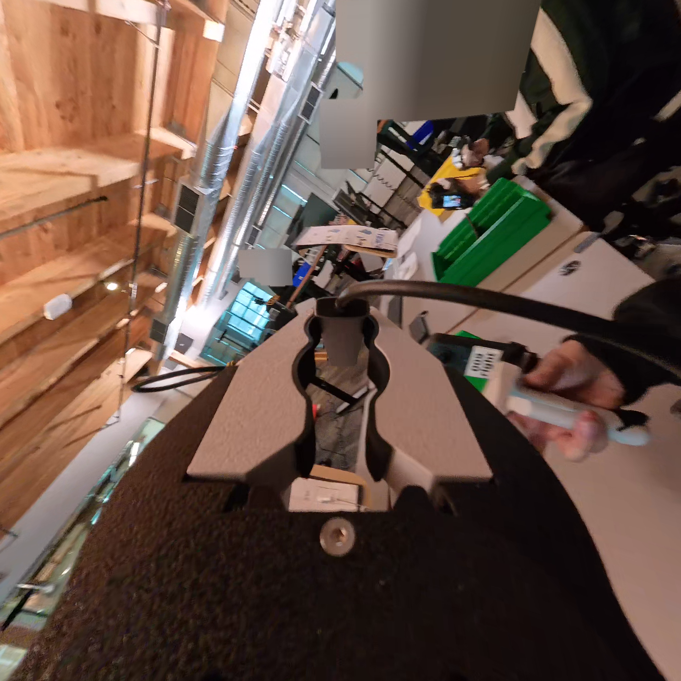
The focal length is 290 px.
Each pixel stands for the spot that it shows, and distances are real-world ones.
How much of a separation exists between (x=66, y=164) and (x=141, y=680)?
367.2 cm

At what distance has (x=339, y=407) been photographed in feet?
10.573

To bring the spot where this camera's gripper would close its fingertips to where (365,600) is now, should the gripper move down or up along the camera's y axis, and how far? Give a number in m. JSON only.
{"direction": "down", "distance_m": 0.053}

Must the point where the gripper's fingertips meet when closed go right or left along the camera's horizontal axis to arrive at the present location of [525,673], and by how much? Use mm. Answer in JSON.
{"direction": "right", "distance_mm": 24}

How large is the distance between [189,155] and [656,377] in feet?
15.428

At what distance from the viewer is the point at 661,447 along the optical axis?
1.052 ft

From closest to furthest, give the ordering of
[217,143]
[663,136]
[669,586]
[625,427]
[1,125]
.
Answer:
[625,427] < [669,586] < [663,136] < [1,125] < [217,143]

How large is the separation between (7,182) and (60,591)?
632.5cm

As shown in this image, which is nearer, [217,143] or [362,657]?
[362,657]

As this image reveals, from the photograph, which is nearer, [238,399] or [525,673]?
[525,673]

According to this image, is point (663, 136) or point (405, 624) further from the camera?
point (663, 136)

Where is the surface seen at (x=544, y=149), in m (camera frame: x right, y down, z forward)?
(0.543, -0.508, 0.760)

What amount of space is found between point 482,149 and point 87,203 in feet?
12.801

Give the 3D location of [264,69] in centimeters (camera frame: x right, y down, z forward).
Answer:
(-117.8, -417.4, 440.4)

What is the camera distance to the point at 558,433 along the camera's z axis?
26.2 centimetres

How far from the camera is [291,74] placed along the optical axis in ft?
14.418

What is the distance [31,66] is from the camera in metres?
2.024

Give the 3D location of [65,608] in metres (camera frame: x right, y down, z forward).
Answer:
(-0.043, 0.042, 0.045)

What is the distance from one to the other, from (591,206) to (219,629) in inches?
46.36

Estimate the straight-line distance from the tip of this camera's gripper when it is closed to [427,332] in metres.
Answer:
0.806

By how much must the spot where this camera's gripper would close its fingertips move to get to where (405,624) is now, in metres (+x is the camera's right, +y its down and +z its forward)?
(0.009, 0.055, -0.112)

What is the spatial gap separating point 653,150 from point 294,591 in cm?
124.7

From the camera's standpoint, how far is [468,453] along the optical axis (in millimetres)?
68

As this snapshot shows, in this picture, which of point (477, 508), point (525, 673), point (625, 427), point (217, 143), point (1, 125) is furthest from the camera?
point (217, 143)

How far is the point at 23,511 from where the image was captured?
15.716 ft

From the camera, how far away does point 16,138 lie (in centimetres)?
219.3

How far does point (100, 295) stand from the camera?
14.095ft
